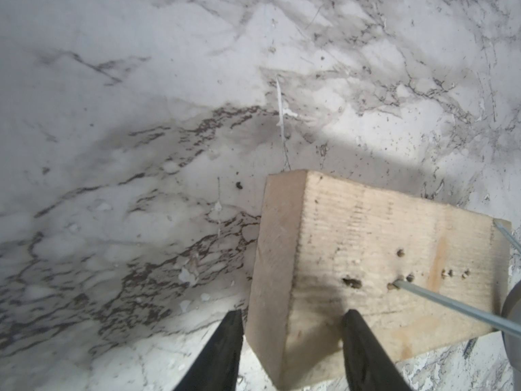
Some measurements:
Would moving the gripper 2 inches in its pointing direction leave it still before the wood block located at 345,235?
nope

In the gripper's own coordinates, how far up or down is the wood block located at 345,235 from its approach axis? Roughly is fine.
1 inch up

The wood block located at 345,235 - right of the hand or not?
yep

